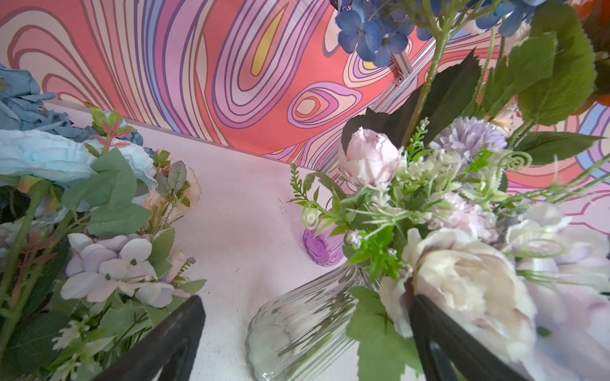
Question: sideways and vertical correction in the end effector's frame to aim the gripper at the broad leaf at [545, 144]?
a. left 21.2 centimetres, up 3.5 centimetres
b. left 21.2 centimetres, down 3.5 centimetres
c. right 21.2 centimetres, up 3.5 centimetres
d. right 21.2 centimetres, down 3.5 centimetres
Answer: c.

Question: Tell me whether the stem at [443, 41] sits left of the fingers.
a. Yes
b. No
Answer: b.

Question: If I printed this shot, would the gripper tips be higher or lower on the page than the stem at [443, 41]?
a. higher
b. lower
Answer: b.

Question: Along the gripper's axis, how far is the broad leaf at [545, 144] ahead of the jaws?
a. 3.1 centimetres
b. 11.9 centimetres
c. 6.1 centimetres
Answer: b.

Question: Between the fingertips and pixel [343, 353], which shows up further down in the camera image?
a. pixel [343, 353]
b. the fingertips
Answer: a.

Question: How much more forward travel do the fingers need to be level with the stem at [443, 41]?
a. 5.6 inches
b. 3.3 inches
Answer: a.

